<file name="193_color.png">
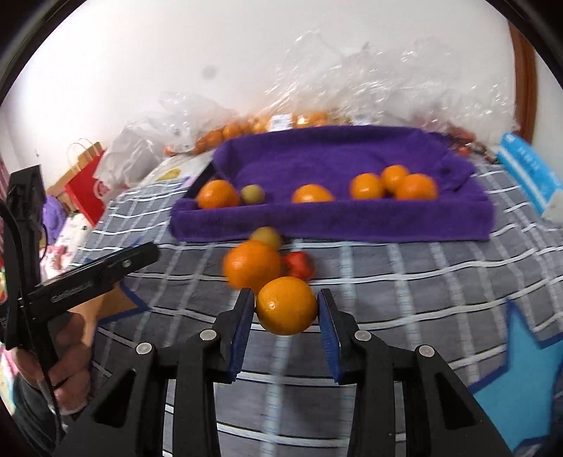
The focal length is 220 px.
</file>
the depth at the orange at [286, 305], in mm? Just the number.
100
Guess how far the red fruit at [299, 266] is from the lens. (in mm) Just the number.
153
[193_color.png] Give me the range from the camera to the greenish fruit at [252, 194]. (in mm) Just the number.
225
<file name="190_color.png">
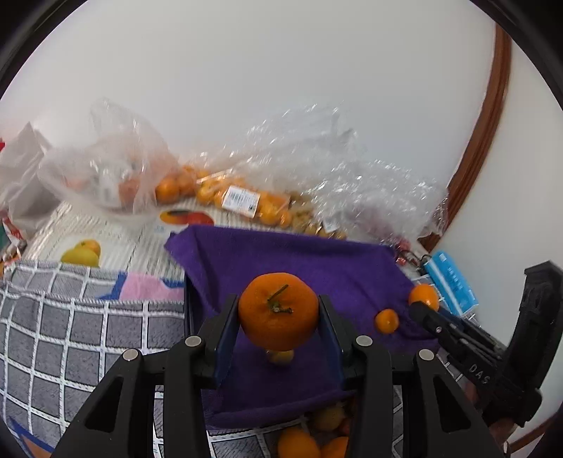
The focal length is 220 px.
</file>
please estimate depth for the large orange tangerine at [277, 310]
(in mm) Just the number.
95
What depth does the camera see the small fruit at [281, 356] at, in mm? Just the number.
168
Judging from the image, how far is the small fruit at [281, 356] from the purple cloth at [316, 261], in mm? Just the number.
174
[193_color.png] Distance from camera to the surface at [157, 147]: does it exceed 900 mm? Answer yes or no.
no
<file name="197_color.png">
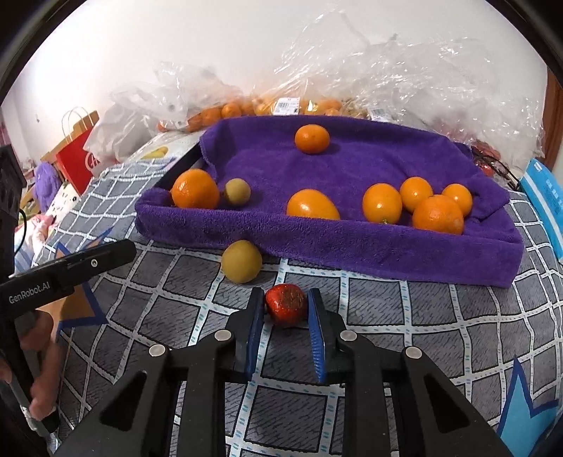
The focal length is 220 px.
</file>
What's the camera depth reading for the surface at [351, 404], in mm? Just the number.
46
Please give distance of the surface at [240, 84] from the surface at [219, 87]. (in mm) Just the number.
101
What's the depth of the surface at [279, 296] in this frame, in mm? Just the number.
108
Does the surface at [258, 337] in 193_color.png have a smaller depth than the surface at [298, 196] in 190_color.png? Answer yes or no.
yes
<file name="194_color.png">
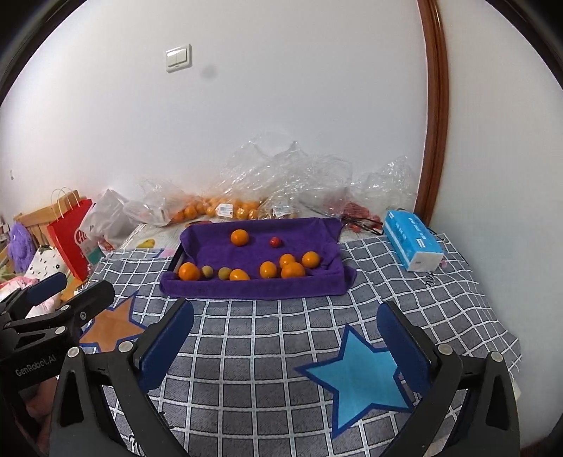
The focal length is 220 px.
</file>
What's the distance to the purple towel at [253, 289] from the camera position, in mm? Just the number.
357
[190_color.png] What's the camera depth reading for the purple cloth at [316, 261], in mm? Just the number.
316
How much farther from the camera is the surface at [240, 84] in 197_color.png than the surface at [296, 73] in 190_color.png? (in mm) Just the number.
90
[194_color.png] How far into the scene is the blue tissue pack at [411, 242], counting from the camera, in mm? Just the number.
382
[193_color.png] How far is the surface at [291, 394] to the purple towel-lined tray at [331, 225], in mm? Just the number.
130
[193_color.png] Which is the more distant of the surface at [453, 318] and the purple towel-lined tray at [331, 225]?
purple towel-lined tray at [331, 225]
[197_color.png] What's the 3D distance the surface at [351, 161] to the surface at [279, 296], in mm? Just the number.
182
